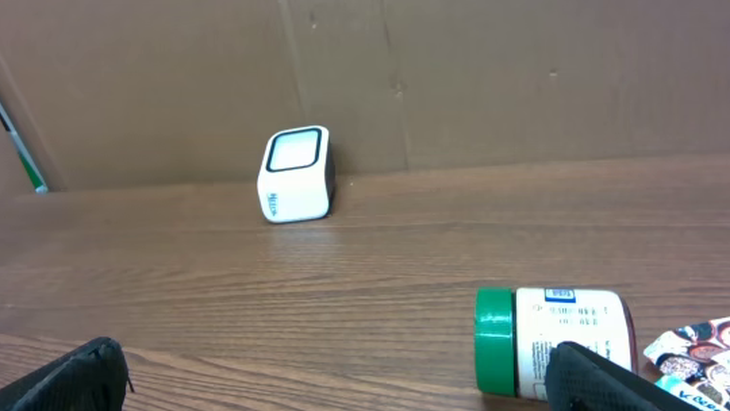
The depth gap between point x=304, y=335 and the farther point x=264, y=125 is 332 mm.
Point x=25, y=253 lies at roughly 639 mm from the camera.
Point x=579, y=137 sits deeper in the scene than point x=306, y=253, by 87 mm.
In this photo, of point x=381, y=394 and point x=242, y=41, the more distant one is point x=242, y=41.
